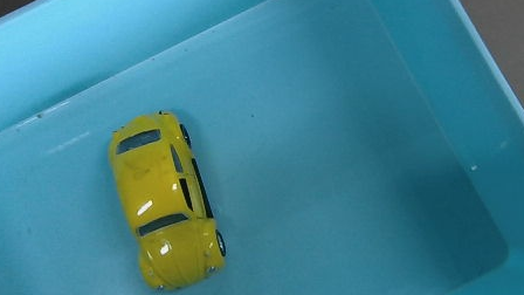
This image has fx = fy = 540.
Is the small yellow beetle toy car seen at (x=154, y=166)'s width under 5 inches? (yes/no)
yes
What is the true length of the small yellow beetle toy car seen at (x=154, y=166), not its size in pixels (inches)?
~4.4 inches
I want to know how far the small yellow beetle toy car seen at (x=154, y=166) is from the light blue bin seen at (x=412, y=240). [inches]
~6.8 inches
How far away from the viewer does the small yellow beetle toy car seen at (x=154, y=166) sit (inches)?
~13.0 inches
